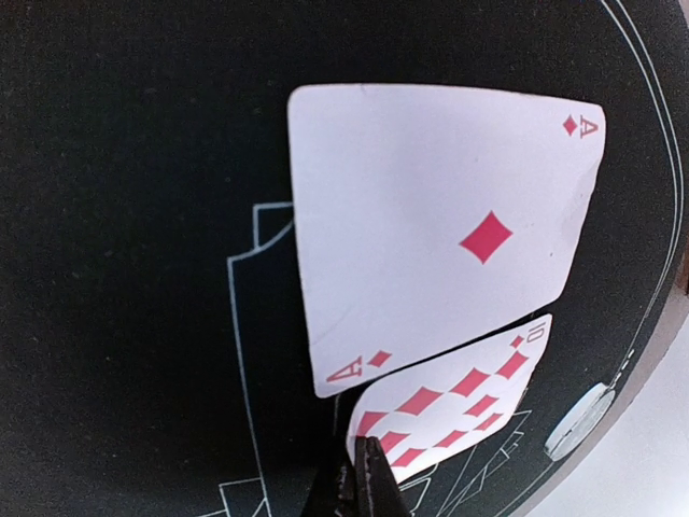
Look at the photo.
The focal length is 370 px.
Tell me how far it is between the spot at <379, 408> and the spot at <296, 259>.
[A] 4 in [B] 9 in [C] 19 in [D] 2 in
D

Say which is nearer to the lens: the spot at <294, 195> or the spot at <637, 80>.
[A] the spot at <637, 80> [B] the spot at <294, 195>
B

Estimate how far from the lens the spot at <379, 408> is.
[A] 3 in [B] 2 in
A

The spot at <561, 110> closer than the spot at <220, 56>?
[A] Yes [B] No
B

Tell me the distance from the viewpoint to the spot at <180, 438>.
[A] 4 in [B] 3 in
B

